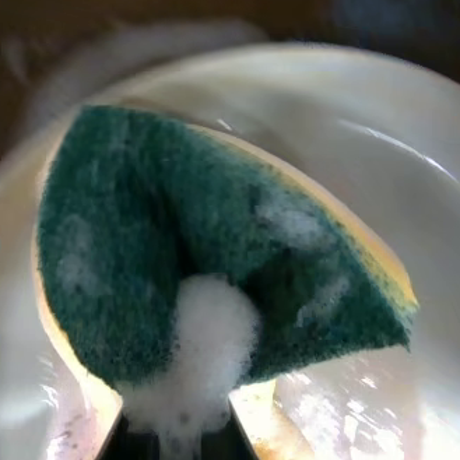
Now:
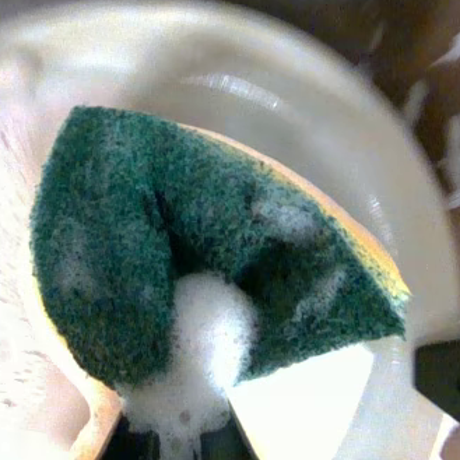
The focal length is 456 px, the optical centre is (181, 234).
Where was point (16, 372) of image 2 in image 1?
hidden
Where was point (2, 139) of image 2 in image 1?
hidden
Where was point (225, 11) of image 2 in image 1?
[363, 50]
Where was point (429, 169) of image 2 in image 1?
out of view
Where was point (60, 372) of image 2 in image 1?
hidden
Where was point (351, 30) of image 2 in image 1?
out of view
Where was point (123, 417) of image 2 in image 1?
on the gripper
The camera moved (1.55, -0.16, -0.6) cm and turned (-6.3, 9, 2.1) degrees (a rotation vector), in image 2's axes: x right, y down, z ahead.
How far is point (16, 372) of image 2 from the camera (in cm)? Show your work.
Same point in image 1: hidden, so can't triangulate
Depth by eye ≈ 11.8 cm
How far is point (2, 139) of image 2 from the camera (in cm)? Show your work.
Same point in image 1: hidden, so can't triangulate
Depth by eye ≈ 10.9 cm
